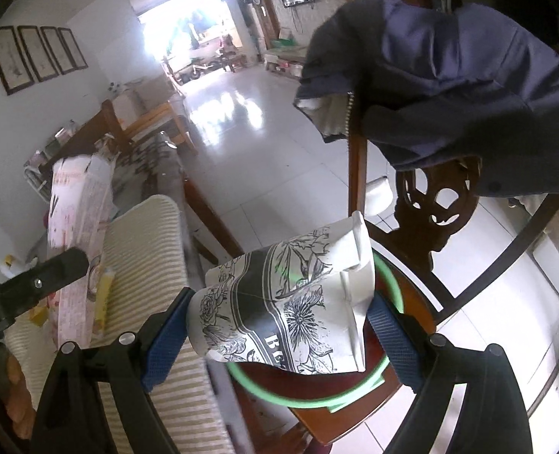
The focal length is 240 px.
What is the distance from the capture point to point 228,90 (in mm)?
3105

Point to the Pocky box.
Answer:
[79,209]

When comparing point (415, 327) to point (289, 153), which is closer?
point (415, 327)

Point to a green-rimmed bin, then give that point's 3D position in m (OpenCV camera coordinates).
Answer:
(389, 277), at (0.143, 0.065, 0.276)

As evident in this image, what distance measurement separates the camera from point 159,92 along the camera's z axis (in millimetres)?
2569

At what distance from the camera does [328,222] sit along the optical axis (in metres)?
1.188

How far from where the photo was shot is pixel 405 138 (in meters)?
0.279

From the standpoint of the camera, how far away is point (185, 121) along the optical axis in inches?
76.82

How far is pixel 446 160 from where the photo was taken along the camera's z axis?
0.256m

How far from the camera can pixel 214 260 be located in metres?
1.244

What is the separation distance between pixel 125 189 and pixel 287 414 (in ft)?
2.968

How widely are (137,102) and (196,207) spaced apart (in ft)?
8.974

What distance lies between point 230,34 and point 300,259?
5.342 metres

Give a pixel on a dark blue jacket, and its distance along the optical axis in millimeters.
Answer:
[452,79], 163 millimeters

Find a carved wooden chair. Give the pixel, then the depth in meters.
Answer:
(434, 209), 0.343 meters

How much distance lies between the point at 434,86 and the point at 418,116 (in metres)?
0.050

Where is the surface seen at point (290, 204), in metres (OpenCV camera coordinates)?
(0.064, -0.127, 1.326)

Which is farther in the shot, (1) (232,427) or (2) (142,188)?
(2) (142,188)

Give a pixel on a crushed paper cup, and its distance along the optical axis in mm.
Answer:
(281, 308), 95 mm

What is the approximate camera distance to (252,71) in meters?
3.568

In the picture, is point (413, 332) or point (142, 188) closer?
point (413, 332)

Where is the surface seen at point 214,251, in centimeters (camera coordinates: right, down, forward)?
(-37.2, 13.7, 130.3)
